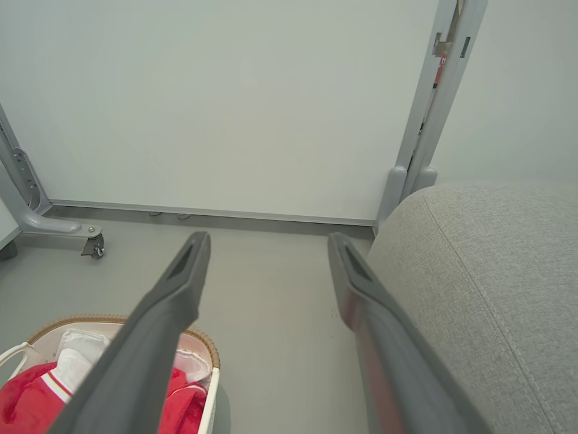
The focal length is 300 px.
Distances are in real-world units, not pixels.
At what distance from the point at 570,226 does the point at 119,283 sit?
0.787 meters

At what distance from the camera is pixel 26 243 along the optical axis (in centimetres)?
74.9

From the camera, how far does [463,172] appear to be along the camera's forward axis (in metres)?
0.717

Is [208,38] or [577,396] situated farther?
[208,38]

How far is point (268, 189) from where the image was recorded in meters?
0.751

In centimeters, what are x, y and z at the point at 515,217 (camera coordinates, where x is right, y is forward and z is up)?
(25.1, 35.0, -0.1)

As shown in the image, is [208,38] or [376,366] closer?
[376,366]

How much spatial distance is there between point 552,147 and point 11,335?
3.968 feet

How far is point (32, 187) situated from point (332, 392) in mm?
904

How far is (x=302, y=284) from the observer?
2.314ft

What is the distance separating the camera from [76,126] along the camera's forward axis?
657mm

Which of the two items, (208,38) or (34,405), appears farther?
(208,38)

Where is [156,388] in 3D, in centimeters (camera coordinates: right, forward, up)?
(-3.0, 6.5, -4.0)

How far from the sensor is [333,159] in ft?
2.299

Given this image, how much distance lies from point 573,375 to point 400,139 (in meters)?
0.538

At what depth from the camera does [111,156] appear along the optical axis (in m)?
0.702

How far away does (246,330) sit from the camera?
0.595 m

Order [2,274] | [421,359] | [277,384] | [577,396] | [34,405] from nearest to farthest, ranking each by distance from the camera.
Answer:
[421,359]
[577,396]
[34,405]
[277,384]
[2,274]

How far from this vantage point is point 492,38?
0.559m

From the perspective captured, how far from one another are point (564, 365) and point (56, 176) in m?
1.008

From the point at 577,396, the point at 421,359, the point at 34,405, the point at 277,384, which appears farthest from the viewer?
the point at 277,384

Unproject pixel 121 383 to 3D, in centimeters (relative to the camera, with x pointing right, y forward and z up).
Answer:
(-3.4, 5.6, -3.4)

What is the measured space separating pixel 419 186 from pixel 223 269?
508 millimetres
